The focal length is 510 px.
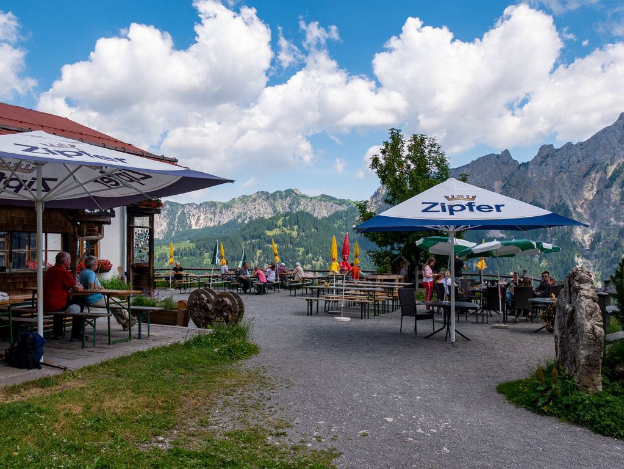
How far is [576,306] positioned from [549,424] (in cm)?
136

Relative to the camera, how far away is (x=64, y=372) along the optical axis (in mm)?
5609

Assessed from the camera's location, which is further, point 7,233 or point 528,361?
point 7,233

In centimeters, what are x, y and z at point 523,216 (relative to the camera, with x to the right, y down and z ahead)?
(324, -28, 774)

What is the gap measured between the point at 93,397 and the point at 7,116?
1347cm

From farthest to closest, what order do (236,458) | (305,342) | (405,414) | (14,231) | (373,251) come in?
(373,251)
(14,231)
(305,342)
(405,414)
(236,458)

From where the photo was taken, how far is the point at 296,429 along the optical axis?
420cm

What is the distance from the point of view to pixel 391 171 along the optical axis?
2336cm

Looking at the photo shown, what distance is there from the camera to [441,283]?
504 inches

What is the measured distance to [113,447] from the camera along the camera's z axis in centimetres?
360

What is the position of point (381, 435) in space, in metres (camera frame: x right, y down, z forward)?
(0.57, 1.63, 4.11)

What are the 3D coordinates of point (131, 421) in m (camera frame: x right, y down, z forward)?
(-1.48, 1.54, 4.15)

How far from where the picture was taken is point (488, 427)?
4.35m

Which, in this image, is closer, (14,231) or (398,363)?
(398,363)

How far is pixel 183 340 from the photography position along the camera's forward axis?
761 cm

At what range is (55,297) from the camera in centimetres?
689

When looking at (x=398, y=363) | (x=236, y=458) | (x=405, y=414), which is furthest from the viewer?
(x=398, y=363)

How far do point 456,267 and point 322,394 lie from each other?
1113 centimetres

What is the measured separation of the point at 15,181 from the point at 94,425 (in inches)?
191

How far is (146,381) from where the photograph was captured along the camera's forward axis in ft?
17.4

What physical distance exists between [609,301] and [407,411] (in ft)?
21.1

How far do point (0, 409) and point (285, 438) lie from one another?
2411mm

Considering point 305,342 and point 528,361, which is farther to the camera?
point 305,342
